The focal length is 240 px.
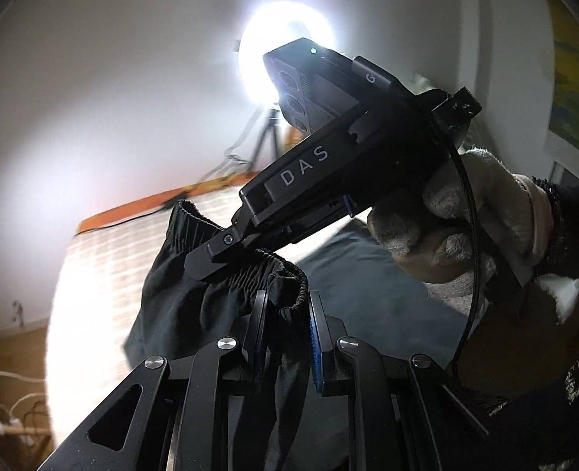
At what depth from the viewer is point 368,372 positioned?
0.206 feet

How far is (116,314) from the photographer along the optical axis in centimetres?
29.0

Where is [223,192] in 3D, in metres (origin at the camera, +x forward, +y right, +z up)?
(0.599, -0.169, 0.110)

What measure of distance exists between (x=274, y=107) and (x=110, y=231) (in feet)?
1.65

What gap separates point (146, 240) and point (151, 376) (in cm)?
46.3

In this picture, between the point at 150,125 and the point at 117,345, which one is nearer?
the point at 117,345

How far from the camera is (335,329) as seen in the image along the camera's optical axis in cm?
8.9

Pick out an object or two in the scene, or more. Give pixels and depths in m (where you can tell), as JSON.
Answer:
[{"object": "ring light", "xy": [256, 48]}, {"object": "waistband", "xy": [289, 285]}, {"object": "checked bed", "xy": [105, 258], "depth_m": 0.385}]

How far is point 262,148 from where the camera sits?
0.61 metres

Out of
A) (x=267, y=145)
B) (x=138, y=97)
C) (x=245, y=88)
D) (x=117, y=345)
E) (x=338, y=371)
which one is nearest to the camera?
(x=338, y=371)

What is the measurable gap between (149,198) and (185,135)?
181mm

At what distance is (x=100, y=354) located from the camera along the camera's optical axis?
0.23 meters

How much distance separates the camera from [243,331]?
0.09 metres

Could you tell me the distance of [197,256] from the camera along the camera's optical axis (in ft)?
0.40

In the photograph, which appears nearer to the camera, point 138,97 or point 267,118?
point 138,97

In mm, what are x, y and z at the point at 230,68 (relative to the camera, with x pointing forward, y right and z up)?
(435, -132, 377)

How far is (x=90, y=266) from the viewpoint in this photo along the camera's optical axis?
14.23 inches

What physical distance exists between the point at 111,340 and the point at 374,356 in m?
0.36
